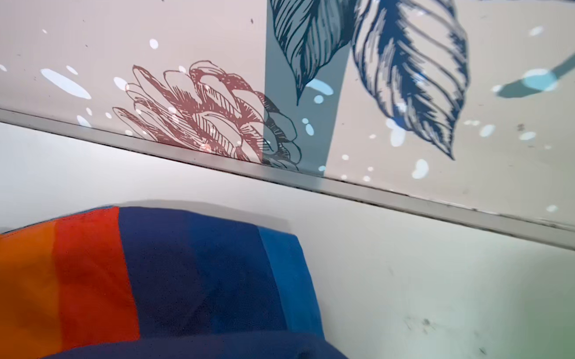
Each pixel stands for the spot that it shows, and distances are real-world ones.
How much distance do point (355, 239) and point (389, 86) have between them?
0.516ft

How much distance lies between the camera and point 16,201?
0.33 m

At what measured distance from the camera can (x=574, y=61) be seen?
271 millimetres

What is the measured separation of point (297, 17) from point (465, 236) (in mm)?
291

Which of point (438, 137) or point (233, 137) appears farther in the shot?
point (233, 137)

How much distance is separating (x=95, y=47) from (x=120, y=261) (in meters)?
0.24

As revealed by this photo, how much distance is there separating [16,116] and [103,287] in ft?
1.09

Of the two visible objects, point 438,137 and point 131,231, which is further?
point 438,137

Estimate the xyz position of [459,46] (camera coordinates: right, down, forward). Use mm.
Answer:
(150, -109, 279)

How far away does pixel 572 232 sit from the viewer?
0.39 m

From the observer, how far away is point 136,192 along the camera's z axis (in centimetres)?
35.5

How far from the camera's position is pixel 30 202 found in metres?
0.34

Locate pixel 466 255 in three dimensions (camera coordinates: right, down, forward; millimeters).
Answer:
(197, 80, 343)

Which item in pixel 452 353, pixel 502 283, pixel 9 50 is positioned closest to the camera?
pixel 452 353

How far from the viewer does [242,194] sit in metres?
0.36

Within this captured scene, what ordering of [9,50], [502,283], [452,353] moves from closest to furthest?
[452,353]
[502,283]
[9,50]

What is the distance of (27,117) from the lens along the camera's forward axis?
42.7cm

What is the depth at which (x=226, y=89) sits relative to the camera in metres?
0.35

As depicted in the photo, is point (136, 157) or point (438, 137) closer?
point (438, 137)

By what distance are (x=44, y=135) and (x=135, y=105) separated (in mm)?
138

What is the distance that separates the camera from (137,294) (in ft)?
0.92

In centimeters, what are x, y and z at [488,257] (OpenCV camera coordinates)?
(22.0, 8.2, 34.3)

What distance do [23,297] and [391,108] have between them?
1.373ft
